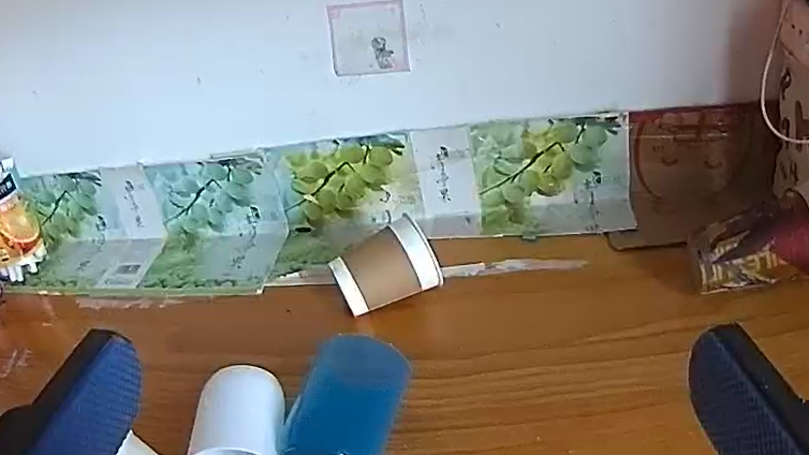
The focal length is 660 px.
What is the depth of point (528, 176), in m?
0.66
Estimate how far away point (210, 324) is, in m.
0.58
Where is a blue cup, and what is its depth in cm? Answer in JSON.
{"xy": [347, 411], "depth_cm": 40.2}
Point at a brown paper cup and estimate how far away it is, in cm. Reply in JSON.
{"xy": [384, 266], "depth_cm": 54.8}
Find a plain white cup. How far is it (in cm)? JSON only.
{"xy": [237, 430], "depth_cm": 39.2}
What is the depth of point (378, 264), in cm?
54.8
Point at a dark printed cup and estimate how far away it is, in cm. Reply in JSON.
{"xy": [763, 243], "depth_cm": 47.7}
